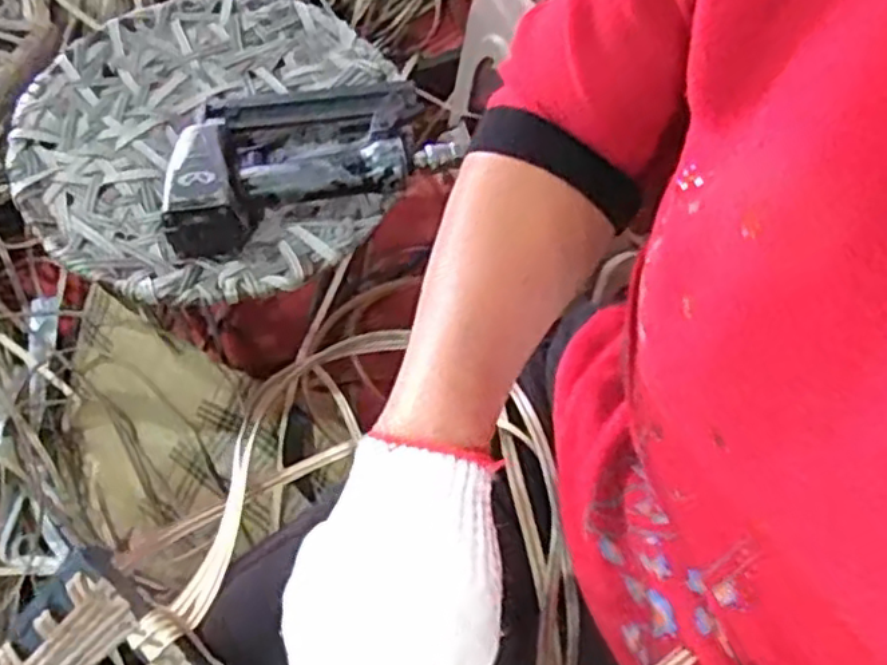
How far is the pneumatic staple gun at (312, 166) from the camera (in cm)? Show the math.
Endpoints: (160, 209), (423, 102)
True size: about 23.9 cm
Apparent size = sqrt((423 - 160)^2 + (209 - 102)^2) = 284 px
Focal length: about 830 px
Depth = focal length * true size / apparent size = 830 * 23.9 / 284 = 69.8 cm
